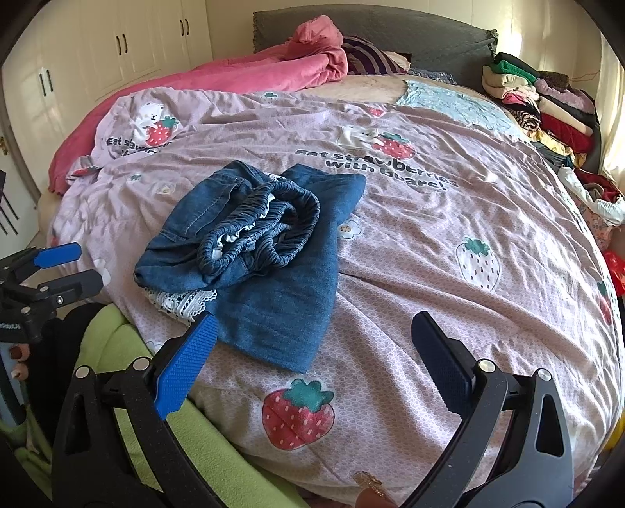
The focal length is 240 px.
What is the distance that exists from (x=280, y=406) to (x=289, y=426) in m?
0.02

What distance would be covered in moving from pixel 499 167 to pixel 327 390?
509 mm

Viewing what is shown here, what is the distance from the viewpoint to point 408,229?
0.812ft

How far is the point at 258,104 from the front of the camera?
551 mm

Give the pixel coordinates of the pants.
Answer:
(258, 250)

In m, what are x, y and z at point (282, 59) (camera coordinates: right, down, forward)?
(-0.167, -1.060, 1.028)

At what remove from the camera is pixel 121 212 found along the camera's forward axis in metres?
0.30

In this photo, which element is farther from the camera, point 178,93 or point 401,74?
point 401,74

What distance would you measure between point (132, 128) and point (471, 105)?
130.5cm

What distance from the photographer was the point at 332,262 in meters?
0.20

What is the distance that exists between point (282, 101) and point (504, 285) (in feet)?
2.13

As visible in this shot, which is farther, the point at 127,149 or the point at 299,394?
the point at 127,149

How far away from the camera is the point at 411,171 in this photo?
331mm

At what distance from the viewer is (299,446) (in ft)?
0.47

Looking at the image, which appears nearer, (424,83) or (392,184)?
(392,184)

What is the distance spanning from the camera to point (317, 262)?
0.20 m

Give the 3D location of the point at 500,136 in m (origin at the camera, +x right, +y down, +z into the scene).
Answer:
(0.535, -0.321, 0.467)

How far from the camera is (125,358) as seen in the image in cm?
15.3
